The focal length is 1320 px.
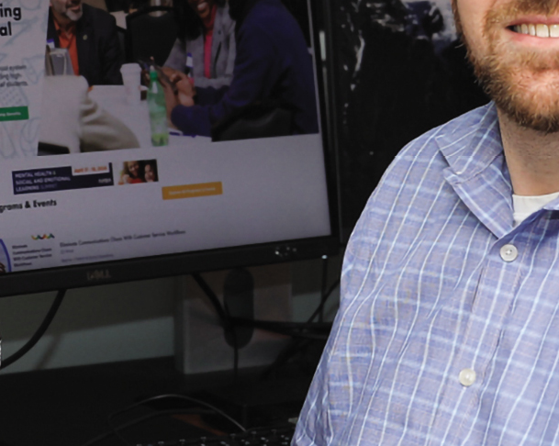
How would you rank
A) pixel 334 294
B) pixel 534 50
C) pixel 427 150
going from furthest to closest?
pixel 334 294 > pixel 427 150 > pixel 534 50

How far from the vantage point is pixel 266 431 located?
156cm

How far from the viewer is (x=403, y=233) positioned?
1.35m

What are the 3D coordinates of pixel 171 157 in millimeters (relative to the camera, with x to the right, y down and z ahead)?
(-139, -85, 1709)

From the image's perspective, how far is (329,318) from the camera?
2.08m

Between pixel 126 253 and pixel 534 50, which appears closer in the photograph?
pixel 534 50

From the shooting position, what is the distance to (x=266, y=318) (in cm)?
194

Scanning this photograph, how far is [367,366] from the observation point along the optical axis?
4.23ft

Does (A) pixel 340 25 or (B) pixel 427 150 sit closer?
(B) pixel 427 150

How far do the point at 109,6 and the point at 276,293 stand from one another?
0.51 meters

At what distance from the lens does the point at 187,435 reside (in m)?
1.59

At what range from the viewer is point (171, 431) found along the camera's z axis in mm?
1601

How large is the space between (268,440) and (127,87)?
1.58 ft

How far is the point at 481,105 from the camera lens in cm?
190

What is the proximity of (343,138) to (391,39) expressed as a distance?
155mm

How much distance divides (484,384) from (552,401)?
0.08 metres

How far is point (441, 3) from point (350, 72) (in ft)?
0.60

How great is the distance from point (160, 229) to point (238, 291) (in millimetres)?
243

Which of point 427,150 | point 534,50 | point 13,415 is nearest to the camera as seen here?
point 534,50

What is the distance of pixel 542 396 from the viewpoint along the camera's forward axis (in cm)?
110

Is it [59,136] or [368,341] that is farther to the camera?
[59,136]

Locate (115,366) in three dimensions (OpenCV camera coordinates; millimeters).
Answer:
(-234, 205, 1909)

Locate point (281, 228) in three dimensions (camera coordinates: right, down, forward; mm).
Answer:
(3, 7, 1788)
